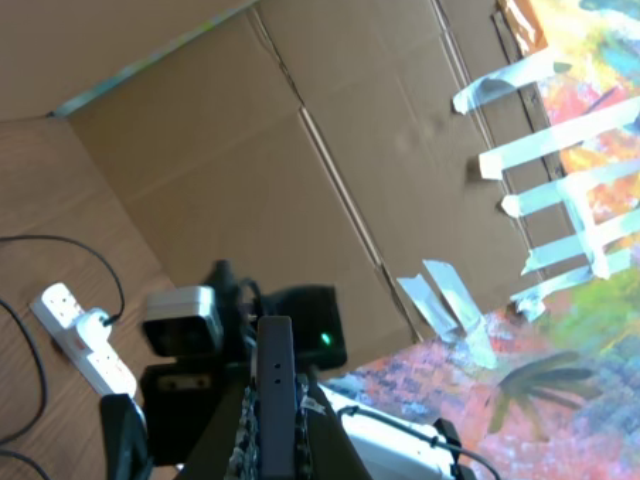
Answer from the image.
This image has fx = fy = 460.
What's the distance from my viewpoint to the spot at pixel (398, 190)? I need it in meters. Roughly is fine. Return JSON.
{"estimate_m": 0.97}

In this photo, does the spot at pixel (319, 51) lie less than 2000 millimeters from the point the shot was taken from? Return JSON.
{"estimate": true}

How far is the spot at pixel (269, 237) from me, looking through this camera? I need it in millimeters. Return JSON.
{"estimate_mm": 997}

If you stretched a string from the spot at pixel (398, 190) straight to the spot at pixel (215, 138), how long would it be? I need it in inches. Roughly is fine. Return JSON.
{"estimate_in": 15}

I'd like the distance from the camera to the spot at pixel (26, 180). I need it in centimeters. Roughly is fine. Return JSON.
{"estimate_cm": 71}

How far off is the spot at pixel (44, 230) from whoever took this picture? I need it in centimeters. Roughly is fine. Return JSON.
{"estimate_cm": 70}

